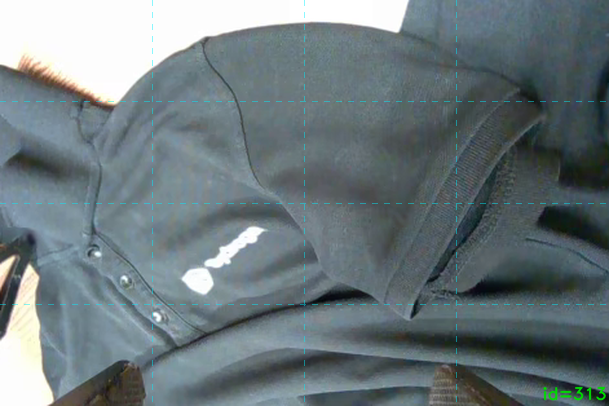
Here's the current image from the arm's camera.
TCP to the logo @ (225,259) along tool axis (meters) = 0.194
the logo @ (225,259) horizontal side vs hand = left
